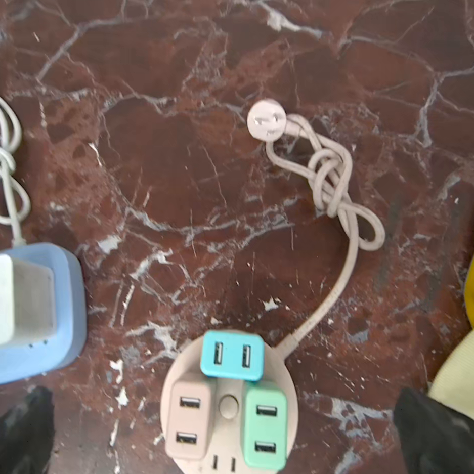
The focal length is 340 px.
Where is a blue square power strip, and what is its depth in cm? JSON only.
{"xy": [68, 302], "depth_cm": 28.0}
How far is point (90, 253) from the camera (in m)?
0.321
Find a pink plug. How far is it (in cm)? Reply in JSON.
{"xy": [187, 421], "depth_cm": 21.0}
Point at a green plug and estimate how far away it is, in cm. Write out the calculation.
Position in the image: (265, 427)
Edges: (243, 425), (286, 426)
Span in the image = sqrt((286 - 243)^2 + (426 - 425)^2) = 43 px
Real span ≈ 2.6 cm
Depth = focal length * real span / span in the image = 340 * 2.6 / 43 = 20.6 cm
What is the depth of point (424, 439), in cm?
8.2
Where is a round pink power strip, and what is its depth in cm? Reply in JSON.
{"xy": [224, 472], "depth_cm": 23.9}
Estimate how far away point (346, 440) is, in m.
0.266
